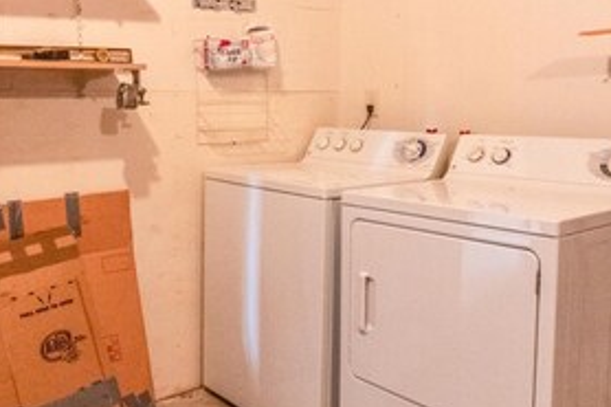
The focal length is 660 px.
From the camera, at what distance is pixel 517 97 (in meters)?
2.53

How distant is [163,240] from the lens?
263 cm

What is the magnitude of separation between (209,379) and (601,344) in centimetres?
155

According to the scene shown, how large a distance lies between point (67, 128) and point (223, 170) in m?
0.64

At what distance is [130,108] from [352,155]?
36.8 inches

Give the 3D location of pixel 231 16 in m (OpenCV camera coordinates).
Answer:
(-0.32, -0.79, 2.73)

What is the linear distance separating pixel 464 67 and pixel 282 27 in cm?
81

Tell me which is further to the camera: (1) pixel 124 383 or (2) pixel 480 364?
(1) pixel 124 383

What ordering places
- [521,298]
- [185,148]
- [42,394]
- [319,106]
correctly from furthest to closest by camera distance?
1. [319,106]
2. [185,148]
3. [42,394]
4. [521,298]

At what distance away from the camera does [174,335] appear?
8.88 feet

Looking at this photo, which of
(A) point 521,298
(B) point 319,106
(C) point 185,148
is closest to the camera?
(A) point 521,298

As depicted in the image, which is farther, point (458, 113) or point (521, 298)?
point (458, 113)

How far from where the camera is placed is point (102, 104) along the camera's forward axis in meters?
2.39

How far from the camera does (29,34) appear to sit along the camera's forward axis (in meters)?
2.18

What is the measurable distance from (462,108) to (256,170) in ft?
2.84

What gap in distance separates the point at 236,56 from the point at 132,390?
1370mm

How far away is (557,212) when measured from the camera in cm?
171

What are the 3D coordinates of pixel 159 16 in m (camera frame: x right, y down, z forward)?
(-0.58, -0.73, 2.50)

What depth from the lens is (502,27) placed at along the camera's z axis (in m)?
2.55

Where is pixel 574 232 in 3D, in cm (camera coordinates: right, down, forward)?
(63, 6, 164)

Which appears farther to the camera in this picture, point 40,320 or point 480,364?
point 40,320

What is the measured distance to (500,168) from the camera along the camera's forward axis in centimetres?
233

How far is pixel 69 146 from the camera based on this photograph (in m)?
2.33
